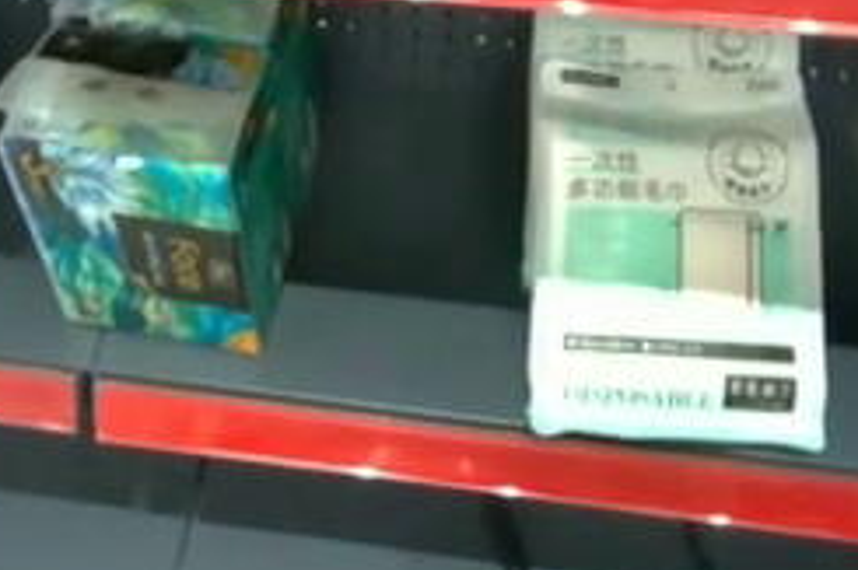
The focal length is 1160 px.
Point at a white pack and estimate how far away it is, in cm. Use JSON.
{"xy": [677, 180], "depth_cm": 68.3}
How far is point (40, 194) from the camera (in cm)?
61.9
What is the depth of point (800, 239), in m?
0.667
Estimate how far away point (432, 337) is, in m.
0.716
